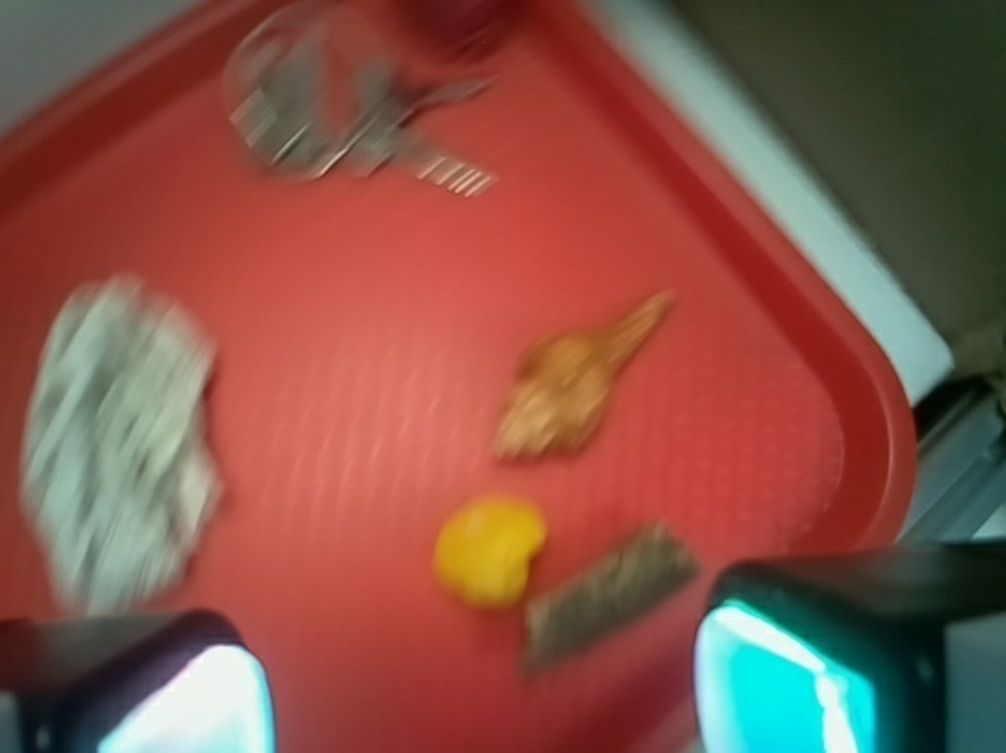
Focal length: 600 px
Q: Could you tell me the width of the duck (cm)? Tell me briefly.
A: Looks like 2.8 cm.
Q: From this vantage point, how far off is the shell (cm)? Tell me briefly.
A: About 18.0 cm.
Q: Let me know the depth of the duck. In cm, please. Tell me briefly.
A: 17.3 cm, roughly.
